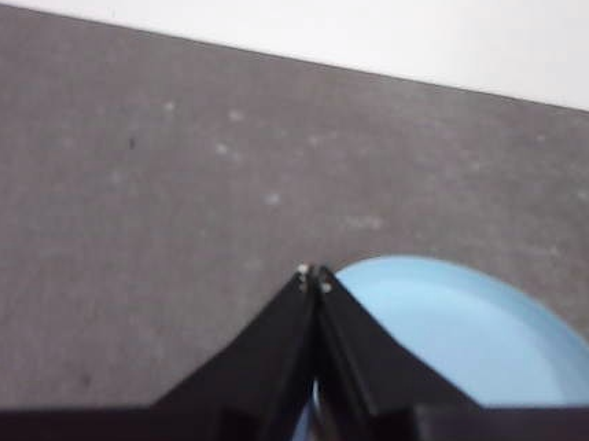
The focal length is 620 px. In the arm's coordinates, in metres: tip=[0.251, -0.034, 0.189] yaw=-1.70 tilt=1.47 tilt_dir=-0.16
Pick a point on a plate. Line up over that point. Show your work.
Plate: at (468, 333)
Spot straight below the gripper: below the picture
Error right in the picture ≈ 0.155 m
Error up in the picture ≈ 0.223 m
Picture right, in the arm's axes = (cos(yaw), sin(yaw)) = (cos(-1.70), sin(-1.70)) = (-0.129, -0.992)
Picture up, in the arm's axes = (-sin(yaw), cos(yaw)) = (0.992, -0.129)
Move = error right × picture right + error up × picture up = 0.155 × (-0.129, -0.992) + 0.223 × (0.992, -0.129) = (0.201, -0.183) m
Target = tip + move = (0.251, -0.034) + (0.201, -0.183) = (0.452, -0.217) m
Length of the move = √(0.201² + (-0.183)²) = 0.272 m
Lined up before the move (within 0.02 m)? 0.272 ≥ 0.02, so no
